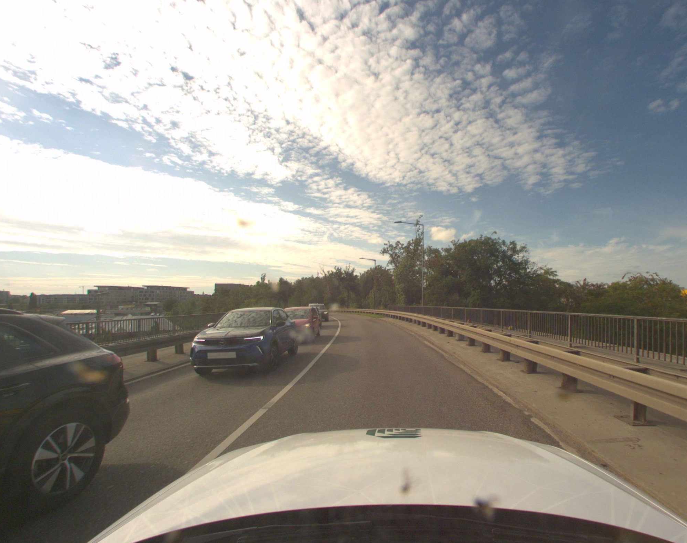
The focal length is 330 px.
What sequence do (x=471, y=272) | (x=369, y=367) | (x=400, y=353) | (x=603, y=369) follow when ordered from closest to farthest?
(x=603, y=369), (x=369, y=367), (x=400, y=353), (x=471, y=272)

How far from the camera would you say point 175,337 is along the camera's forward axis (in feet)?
34.5

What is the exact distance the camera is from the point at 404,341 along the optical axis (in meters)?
12.5

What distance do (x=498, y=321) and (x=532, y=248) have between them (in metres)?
20.3

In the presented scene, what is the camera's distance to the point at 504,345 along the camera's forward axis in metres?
6.47

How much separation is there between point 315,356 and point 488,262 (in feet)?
79.2

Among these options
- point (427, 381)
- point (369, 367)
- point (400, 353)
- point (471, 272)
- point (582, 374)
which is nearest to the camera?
point (582, 374)

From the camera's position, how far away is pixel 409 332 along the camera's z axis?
15692 mm

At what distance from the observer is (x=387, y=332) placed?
1643 cm

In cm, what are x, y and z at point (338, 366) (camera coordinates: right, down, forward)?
(-11, 228, 812)

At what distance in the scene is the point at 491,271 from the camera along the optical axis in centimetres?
2937

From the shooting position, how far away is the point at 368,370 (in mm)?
7299

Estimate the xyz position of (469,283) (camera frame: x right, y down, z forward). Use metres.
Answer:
(11.43, 1.01, 29.13)

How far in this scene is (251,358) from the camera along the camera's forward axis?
7440mm

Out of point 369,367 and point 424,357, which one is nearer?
point 369,367

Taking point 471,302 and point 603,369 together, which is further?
point 471,302

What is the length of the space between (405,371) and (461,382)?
1426mm

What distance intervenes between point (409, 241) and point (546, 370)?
107 ft

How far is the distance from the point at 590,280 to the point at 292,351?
3819cm

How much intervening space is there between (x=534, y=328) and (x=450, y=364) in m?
5.64

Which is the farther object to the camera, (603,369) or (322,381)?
(322,381)

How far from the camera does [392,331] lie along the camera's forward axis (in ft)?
55.5

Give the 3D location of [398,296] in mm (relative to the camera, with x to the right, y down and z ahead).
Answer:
(7344, 3256, 43915)
